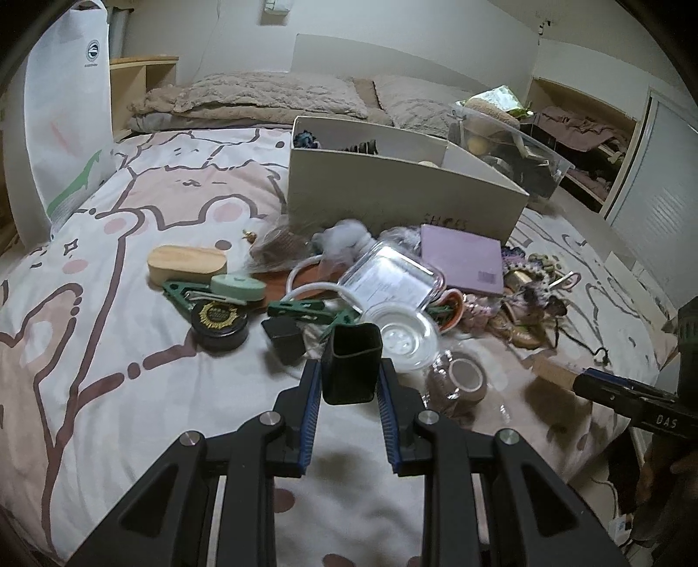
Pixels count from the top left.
checking depth order, the small black square cup @ x=352, y=364 or the lilac booklet @ x=462, y=257 nearer the camera? Format: JSON
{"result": "small black square cup"}
Please determine whether the spot at x=507, y=205 is closer to the camera than the bed @ x=131, y=271. Format: JSON
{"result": false}
From where this photo was taken, how far away is the beige cardboard box @ x=401, y=192? Use centimetres. Format: JSON
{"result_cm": 26.5}
In this picture, how far from the camera is the spot at x=190, y=335? Use centimetres. Format: JSON
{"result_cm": 19.2}
What depth would a depth sensor at the camera report for the spot at x=402, y=368? Use centimetres. Format: JSON
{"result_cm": 15.7}
